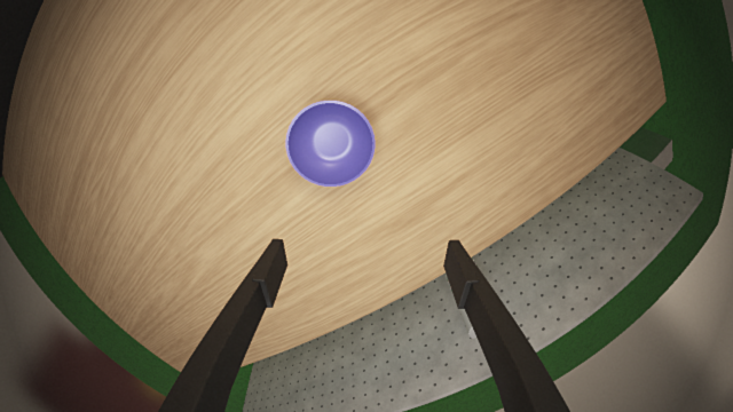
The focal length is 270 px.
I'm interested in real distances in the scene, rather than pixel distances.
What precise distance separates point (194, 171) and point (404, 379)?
60.8 cm

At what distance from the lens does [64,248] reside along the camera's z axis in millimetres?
399

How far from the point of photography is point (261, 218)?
15.17 inches

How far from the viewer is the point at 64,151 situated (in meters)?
0.29

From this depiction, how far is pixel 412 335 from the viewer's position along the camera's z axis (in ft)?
2.10

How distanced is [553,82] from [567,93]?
34 mm

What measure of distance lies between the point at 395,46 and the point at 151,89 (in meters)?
0.34

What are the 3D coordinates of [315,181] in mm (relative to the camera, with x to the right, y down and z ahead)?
(-63, -30, 333)

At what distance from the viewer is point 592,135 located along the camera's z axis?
34.5 centimetres

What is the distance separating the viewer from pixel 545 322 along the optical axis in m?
0.44

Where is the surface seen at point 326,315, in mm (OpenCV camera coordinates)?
(-75, 208, 488)

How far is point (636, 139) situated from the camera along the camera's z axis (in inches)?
36.07

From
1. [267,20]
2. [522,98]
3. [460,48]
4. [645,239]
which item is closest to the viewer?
[267,20]

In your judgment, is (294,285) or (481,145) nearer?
(481,145)

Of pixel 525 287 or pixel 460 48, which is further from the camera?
pixel 525 287

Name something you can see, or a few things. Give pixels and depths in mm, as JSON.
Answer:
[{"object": "bowl", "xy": [330, 143], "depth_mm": 337}]

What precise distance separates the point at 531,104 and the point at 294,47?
0.33 m

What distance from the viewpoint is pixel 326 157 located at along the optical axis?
34.5cm
